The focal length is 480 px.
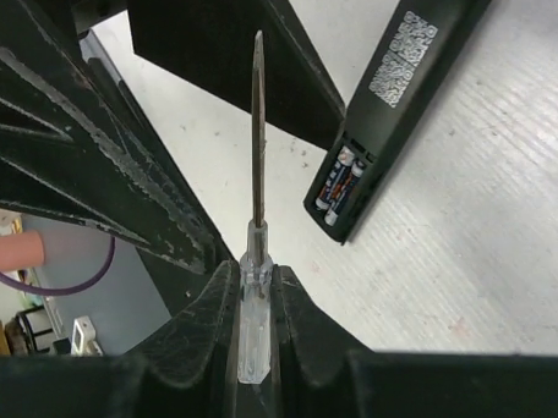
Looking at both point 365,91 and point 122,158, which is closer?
point 122,158

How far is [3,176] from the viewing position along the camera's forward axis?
109 millimetres

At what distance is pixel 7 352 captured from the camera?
2062mm

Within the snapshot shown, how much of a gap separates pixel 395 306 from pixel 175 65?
0.606 ft

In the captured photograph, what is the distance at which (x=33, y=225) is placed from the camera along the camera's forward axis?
87.3cm

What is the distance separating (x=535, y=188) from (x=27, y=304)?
101.55 inches

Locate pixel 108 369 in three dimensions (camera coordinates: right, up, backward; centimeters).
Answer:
(-1.2, -1.2, -3.4)

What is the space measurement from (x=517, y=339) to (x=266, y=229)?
0.151 metres

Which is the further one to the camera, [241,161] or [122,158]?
[241,161]

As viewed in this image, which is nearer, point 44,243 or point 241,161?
point 241,161

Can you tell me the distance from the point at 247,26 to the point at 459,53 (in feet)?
0.449

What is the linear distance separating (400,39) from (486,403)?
0.714 ft

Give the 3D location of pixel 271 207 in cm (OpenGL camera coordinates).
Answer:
(-0.6, 0.1, -34.1)

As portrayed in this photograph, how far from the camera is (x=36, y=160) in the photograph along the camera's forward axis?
105 mm

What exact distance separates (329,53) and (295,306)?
0.207 m

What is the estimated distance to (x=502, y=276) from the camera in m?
0.221

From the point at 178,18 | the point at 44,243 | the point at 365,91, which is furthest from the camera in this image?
the point at 44,243

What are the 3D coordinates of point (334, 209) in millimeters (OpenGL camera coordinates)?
(32, 0, -278)

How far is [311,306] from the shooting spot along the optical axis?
0.107 metres

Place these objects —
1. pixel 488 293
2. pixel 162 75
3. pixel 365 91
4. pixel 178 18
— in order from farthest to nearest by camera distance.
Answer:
pixel 162 75 → pixel 365 91 → pixel 488 293 → pixel 178 18

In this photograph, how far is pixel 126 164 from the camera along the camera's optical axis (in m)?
0.091

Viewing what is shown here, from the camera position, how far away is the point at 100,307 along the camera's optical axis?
2.158 ft

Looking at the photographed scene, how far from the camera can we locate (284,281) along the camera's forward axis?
12.5cm
